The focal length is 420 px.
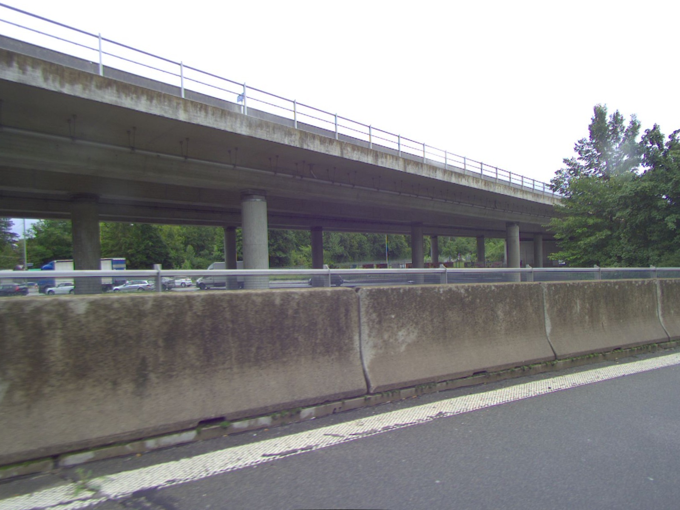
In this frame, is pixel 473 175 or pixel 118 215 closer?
pixel 473 175

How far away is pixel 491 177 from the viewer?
32.4 m

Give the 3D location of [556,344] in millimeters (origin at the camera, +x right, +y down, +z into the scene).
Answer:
(2967, 1178, 5695)

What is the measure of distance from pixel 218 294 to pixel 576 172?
22.8m

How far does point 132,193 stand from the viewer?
2240cm

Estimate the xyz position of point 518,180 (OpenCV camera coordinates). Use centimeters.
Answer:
(1406, -560, 3286)

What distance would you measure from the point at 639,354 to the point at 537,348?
2.33m

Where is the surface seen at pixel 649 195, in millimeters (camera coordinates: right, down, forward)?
(11797, -2165, 15835)

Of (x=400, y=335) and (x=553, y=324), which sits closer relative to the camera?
(x=400, y=335)

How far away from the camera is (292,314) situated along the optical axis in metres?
3.87

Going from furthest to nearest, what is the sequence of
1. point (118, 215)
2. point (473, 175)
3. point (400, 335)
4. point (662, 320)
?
1. point (118, 215)
2. point (473, 175)
3. point (662, 320)
4. point (400, 335)

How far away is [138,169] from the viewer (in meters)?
15.5

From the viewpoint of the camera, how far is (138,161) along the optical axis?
50.6 feet

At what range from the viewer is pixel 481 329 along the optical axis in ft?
16.8

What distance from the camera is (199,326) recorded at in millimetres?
3438

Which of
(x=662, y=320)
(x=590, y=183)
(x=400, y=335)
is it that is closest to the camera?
(x=400, y=335)

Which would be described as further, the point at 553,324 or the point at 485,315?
the point at 553,324

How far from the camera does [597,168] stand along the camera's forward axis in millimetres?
20355

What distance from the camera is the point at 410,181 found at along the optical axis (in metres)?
25.4

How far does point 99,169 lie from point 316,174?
10.1 metres

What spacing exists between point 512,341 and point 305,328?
2919 mm

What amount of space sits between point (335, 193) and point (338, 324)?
63.4 feet

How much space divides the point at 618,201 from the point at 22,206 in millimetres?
31885
